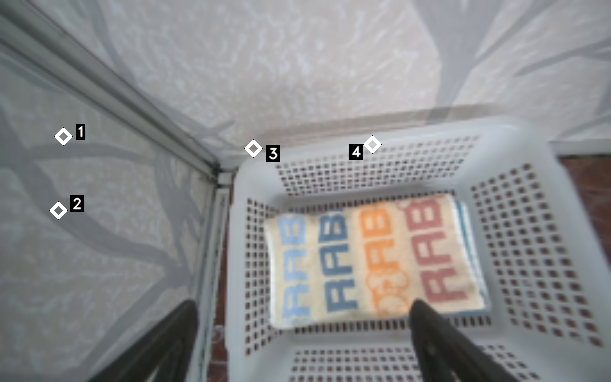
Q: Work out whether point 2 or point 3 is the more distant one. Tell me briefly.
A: Of the two, point 2 and point 3, the farther is point 3.
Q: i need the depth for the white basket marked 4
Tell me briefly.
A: Measured from the camera, the white basket marked 4 is 0.257 m away.
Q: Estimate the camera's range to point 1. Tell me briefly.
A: The distance from the camera to point 1 is 0.220 m.
